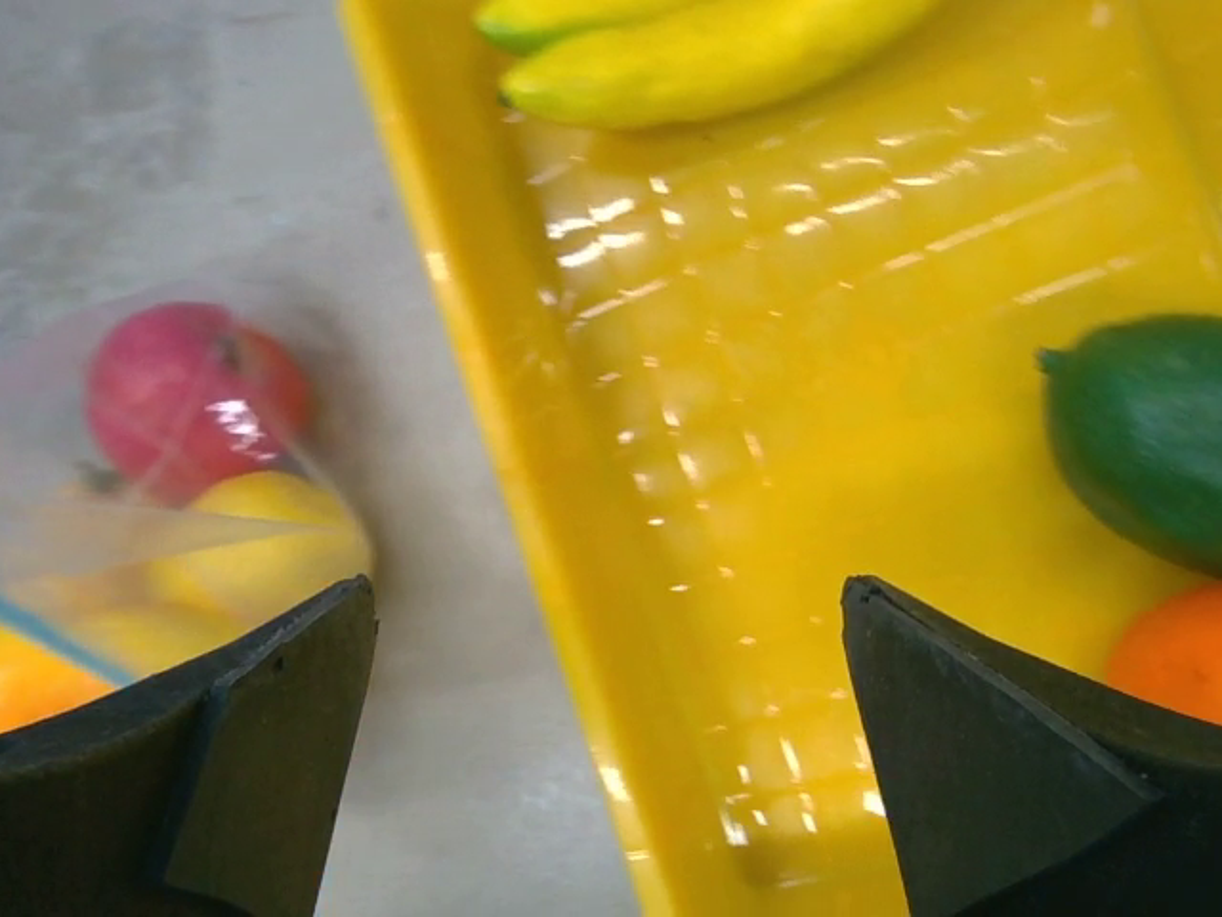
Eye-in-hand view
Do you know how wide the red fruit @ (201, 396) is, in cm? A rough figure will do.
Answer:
8 cm
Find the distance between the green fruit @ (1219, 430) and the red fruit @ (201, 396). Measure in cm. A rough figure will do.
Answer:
32 cm
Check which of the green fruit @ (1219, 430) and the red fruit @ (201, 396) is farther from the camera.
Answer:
the red fruit
